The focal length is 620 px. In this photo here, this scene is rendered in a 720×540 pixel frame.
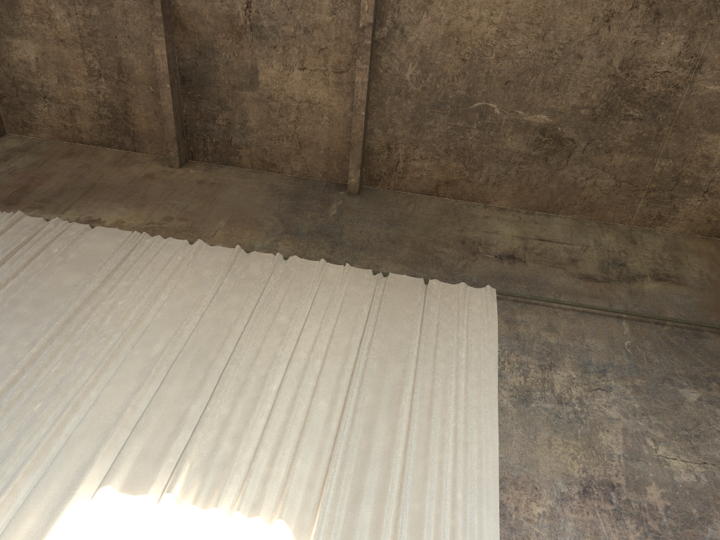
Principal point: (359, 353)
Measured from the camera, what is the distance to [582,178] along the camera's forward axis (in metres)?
10.2

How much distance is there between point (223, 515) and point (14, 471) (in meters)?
1.97

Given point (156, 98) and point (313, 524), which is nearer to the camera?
point (313, 524)

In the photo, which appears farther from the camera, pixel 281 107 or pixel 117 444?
pixel 281 107

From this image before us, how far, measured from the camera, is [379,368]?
278 inches

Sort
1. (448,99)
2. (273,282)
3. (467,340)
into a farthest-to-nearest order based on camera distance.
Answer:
(448,99) > (273,282) > (467,340)

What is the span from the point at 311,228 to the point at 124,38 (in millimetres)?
4363

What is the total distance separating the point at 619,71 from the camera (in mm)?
9130

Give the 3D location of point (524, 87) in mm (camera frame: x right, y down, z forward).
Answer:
(2519, -4082, 9481)

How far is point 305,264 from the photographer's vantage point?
8.56 metres

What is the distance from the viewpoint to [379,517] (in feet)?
18.1

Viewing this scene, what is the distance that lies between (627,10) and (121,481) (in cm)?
891

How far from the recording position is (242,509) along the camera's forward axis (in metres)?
5.46

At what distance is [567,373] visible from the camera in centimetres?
751

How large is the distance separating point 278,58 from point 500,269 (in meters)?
4.85

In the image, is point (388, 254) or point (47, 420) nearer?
point (47, 420)

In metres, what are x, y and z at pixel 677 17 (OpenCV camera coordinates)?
(4.41, -4.67, 8.59)

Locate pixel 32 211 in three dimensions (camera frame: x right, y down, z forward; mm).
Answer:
(-4957, -2144, 9358)

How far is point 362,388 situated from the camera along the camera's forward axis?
6.74 meters

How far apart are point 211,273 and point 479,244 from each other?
13.7 ft

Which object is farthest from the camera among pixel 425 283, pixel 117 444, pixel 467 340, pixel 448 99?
pixel 448 99

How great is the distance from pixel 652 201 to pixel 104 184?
909 centimetres

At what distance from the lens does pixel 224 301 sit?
25.4ft
